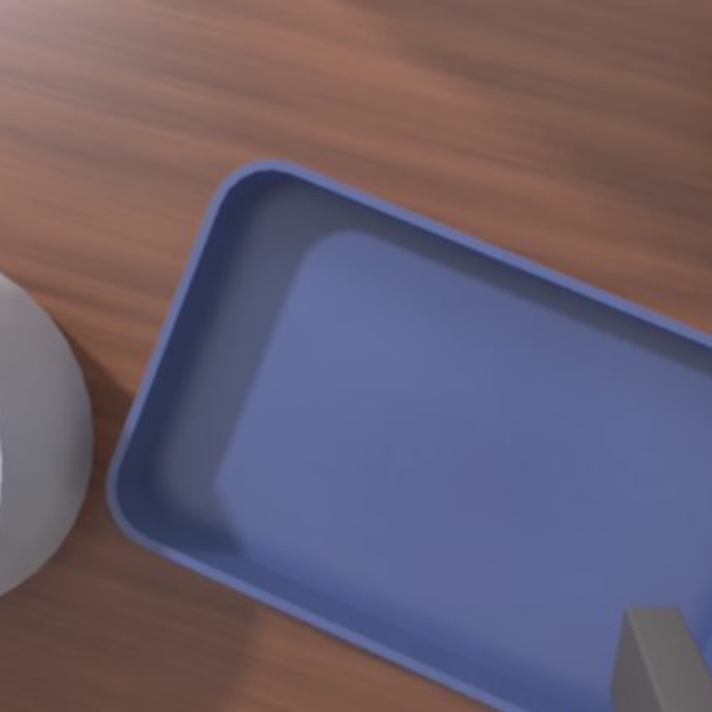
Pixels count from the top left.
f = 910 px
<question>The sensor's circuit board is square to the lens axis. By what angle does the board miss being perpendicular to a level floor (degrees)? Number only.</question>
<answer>80</answer>
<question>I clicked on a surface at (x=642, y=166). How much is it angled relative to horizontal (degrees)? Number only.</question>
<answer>0</answer>
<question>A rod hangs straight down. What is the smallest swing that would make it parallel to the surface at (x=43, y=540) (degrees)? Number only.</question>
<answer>0</answer>
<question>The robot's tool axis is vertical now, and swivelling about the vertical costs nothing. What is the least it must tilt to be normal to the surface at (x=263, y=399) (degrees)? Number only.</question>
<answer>0</answer>
